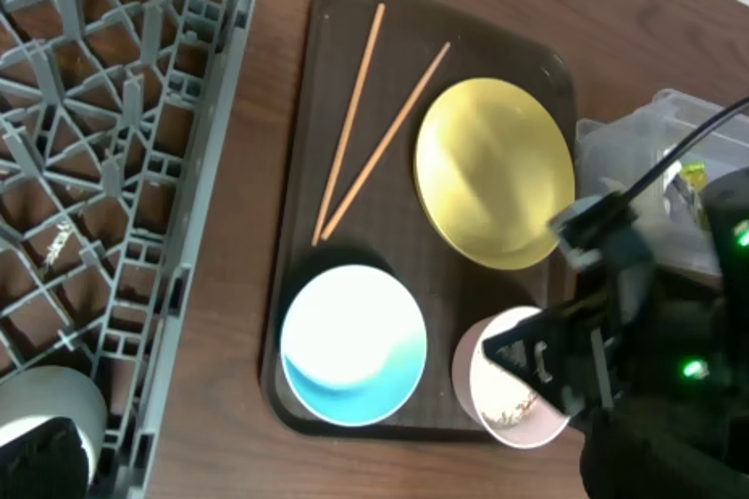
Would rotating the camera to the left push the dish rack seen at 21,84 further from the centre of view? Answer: no
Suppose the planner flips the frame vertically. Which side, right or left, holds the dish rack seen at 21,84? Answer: left
